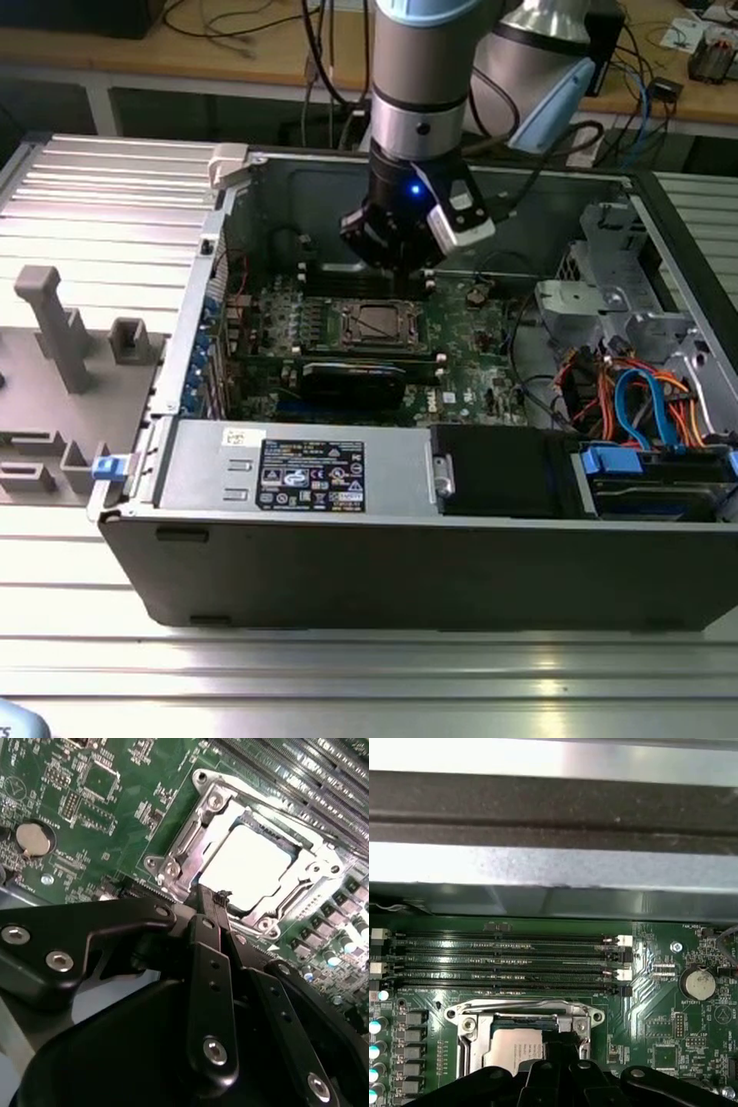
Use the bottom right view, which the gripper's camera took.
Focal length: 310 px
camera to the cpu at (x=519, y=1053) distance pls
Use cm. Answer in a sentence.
Relative to the camera, the cpu at (x=519, y=1053) sits at a depth of 18.4 centimeters.
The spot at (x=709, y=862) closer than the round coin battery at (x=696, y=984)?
yes
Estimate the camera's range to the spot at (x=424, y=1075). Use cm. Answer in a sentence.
The distance from the camera to the spot at (x=424, y=1075) is 18.6 centimeters.
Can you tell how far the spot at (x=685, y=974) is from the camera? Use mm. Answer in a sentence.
The estimated depth of the spot at (x=685, y=974) from the camera is 202 millimeters.
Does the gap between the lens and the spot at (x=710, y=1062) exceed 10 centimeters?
yes
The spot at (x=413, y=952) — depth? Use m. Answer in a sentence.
The depth of the spot at (x=413, y=952) is 0.189 meters.
